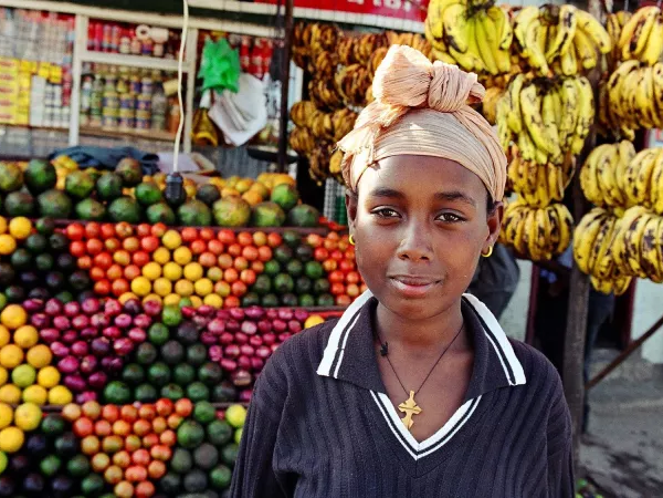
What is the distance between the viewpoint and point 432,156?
1220 mm

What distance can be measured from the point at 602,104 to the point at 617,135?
0.21 metres

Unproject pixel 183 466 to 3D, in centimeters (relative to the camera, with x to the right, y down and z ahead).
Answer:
(-71, 105, 326)

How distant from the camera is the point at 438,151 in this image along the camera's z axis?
1216 millimetres

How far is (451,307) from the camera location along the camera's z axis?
140cm

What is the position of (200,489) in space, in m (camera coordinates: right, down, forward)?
(-0.63, 1.16, 3.27)

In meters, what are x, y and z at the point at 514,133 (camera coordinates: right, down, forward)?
(0.82, -0.52, 3.11)

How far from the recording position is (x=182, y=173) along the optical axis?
18.0 feet

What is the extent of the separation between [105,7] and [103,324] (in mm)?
4125

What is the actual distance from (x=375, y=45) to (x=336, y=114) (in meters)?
0.61

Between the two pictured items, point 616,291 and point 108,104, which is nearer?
point 616,291

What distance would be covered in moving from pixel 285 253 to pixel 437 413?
2.68 metres

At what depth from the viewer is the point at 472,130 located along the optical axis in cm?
127

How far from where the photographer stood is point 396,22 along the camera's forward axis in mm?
6982

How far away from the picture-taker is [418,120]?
124cm

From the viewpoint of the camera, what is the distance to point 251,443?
1396mm

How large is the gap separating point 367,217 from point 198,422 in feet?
7.96

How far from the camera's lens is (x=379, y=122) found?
1.25 meters

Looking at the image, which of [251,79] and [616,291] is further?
[251,79]

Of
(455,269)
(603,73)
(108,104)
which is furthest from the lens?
(108,104)

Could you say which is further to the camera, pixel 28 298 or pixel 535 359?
pixel 28 298

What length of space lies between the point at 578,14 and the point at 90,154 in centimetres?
357

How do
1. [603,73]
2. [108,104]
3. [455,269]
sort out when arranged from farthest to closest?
[108,104], [603,73], [455,269]
